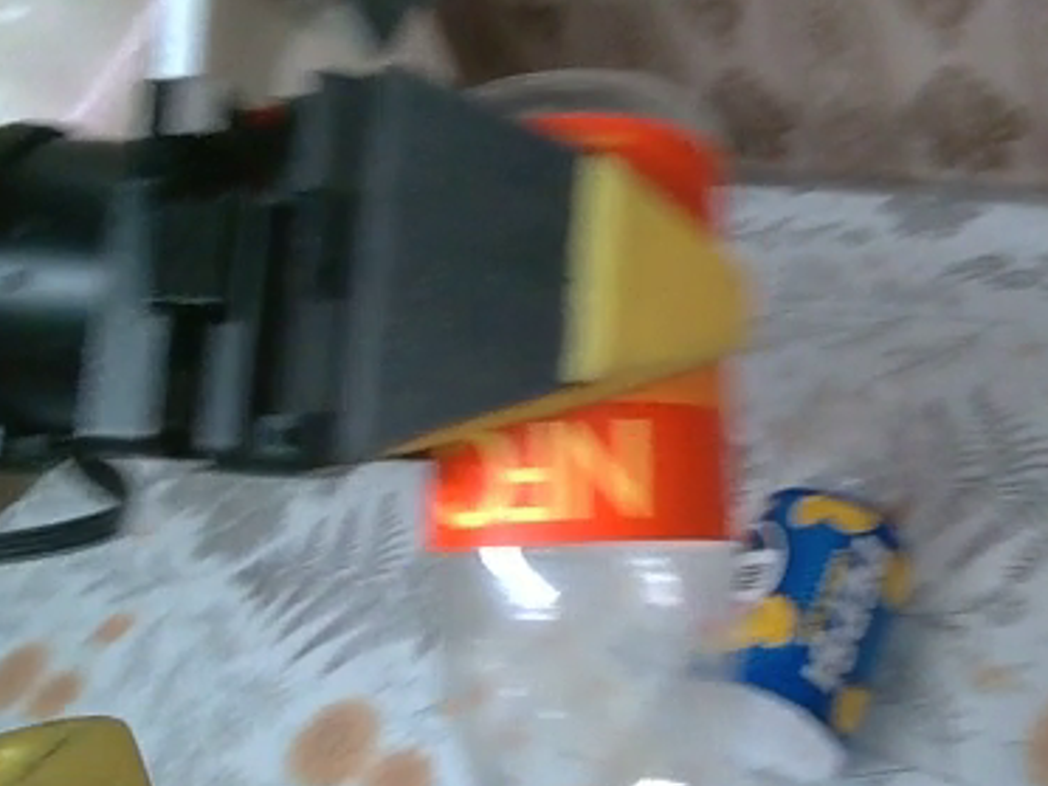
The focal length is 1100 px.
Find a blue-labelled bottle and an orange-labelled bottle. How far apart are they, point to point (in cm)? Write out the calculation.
Blue-labelled bottle: pixel (824, 593), depth ≈ 34.7 cm
Orange-labelled bottle: pixel (576, 570), depth ≈ 18.3 cm
Offset in the image plane ≈ 7.5 cm
Depth offset = 34.7 − 18.3 = 16.4 cm
Distance = √(offset in the image plane² + depth offset²) = √(7.5² + 16.4²) = 18.0 cm
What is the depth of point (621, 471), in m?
0.181
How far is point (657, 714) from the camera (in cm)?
18.5
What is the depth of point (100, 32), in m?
0.416
